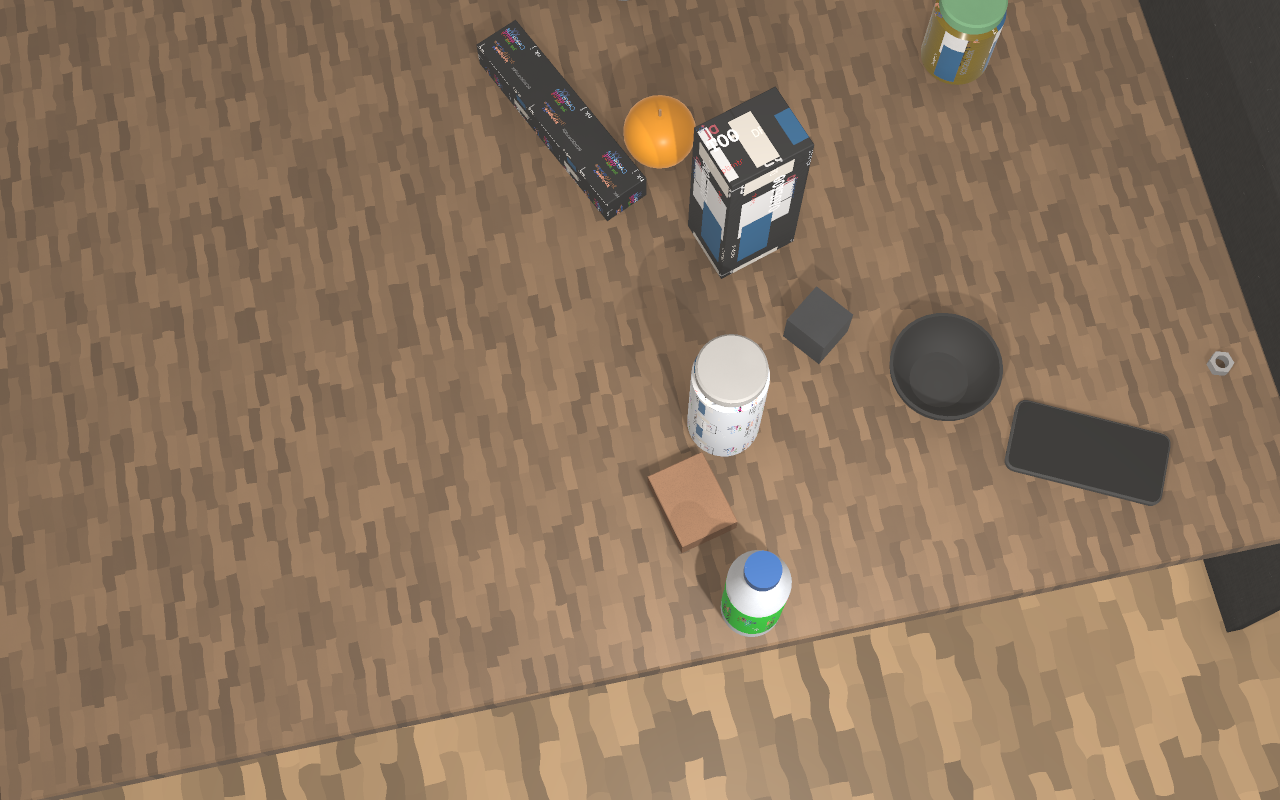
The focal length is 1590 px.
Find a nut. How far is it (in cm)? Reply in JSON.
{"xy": [1222, 357], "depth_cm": 145.6}
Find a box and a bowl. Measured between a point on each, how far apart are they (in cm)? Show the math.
Box: at (748, 181), depth ≈ 131.1 cm
Bowl: at (945, 367), depth ≈ 145.6 cm
Offset in the image plane ≈ 24.3 cm
Depth offset = 145.6 - 131.1 = 14.5 cm
Straight-line distance = √(offset in the image plane² + depth offset²) = √(24.3² + 14.5²) = 28.3 cm
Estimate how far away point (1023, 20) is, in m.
1.575
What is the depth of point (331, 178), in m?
1.522
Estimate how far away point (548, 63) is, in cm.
151.9
